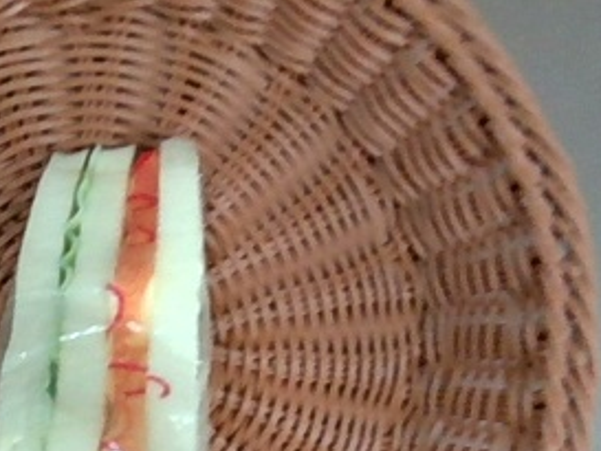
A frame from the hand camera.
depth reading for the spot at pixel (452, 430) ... 283 millimetres
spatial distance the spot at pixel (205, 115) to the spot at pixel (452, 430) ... 129 millimetres
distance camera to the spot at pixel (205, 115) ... 276 millimetres
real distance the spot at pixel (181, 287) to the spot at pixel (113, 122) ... 74 millimetres
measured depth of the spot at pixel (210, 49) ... 277 millimetres
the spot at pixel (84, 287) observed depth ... 218 millimetres
